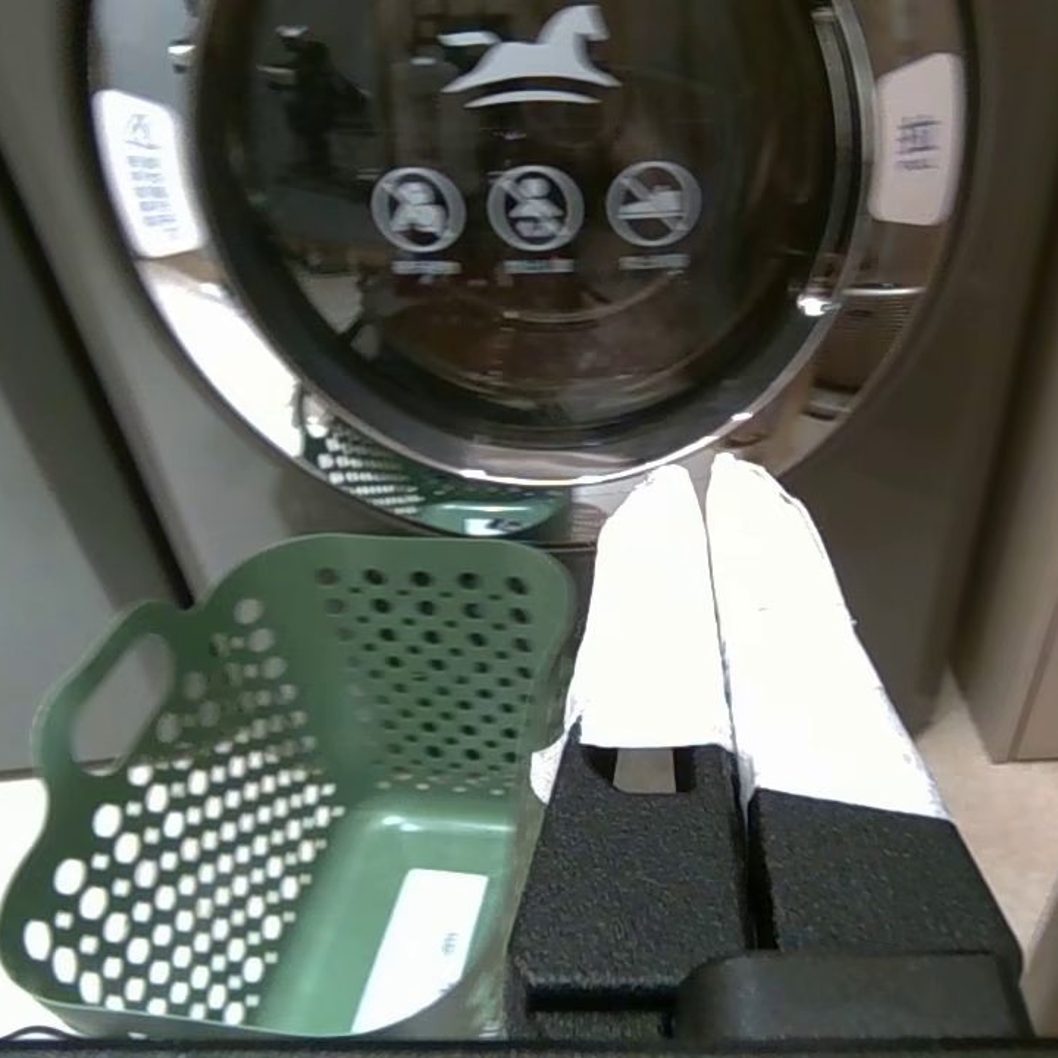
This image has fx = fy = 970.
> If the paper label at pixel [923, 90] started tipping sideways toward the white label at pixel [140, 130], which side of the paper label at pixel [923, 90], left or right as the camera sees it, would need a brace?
Left.
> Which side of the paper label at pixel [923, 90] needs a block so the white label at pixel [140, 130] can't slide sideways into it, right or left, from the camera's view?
Left.
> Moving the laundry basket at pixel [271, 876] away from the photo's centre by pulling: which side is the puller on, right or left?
Left.
